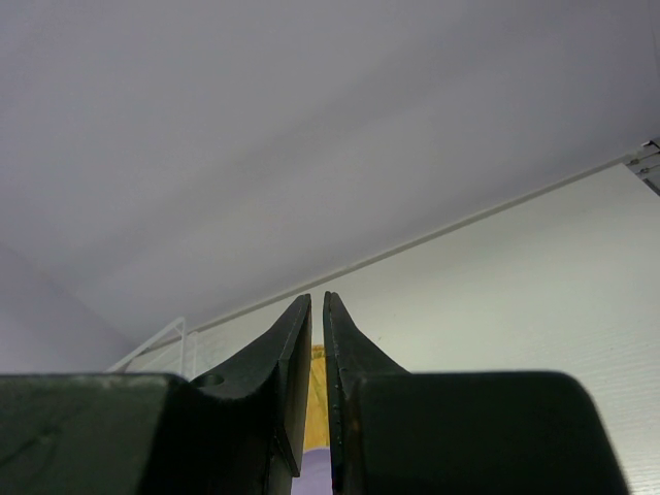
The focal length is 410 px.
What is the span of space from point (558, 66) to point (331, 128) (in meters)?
0.326

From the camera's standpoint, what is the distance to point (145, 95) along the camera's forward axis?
2.073 feet

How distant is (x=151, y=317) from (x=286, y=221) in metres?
0.459

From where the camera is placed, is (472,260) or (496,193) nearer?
(472,260)

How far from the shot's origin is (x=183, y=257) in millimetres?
837

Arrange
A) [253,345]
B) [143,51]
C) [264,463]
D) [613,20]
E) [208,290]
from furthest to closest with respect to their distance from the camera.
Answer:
[208,290], [143,51], [613,20], [253,345], [264,463]

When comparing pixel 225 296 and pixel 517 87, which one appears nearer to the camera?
pixel 517 87

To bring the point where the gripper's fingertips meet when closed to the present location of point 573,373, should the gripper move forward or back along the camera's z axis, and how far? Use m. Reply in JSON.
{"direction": "forward", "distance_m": 0.258}

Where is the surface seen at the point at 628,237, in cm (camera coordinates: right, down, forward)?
(35.8, -1.6, 48.7)

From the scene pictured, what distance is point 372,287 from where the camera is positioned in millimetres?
692

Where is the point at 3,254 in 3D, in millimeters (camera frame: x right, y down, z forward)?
(-695, 8, 853)

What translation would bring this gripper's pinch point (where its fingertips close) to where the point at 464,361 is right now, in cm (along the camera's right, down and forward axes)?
(16.4, 11.3, 33.7)

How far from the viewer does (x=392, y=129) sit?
627 millimetres

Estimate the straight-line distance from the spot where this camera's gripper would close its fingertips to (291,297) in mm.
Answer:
671

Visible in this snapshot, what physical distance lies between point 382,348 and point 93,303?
743mm

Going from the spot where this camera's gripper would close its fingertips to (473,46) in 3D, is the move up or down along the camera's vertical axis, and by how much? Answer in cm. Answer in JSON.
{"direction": "up", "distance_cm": 29.4}

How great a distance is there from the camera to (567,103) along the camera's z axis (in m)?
0.576

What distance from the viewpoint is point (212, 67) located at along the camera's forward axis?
59.6 centimetres

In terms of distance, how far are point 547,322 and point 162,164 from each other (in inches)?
25.08

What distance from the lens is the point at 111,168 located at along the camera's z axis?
2.370 feet

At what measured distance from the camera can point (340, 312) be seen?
0.420ft

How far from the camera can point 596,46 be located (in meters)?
0.528

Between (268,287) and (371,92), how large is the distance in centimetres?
45.3

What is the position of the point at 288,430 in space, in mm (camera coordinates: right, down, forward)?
(-10, 43, 96)

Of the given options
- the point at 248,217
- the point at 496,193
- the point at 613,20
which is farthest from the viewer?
the point at 248,217

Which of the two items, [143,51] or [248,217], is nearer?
[143,51]

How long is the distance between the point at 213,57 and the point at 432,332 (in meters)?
0.497
